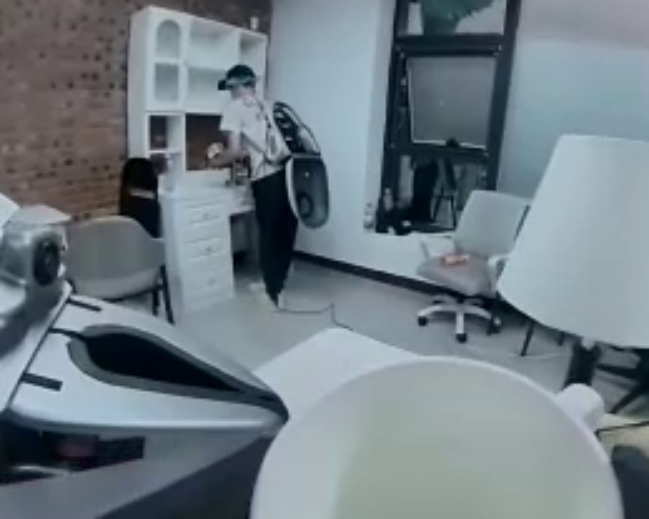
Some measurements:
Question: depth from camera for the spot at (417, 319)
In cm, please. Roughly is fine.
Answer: roughly 231cm

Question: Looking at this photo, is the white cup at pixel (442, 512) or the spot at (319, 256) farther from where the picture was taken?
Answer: the spot at (319, 256)

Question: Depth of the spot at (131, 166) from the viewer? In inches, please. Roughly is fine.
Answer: roughly 95in

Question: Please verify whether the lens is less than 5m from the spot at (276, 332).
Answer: yes

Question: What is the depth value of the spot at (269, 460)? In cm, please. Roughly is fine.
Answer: roughly 8cm

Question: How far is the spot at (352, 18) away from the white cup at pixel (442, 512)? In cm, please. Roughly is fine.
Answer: roughly 320cm

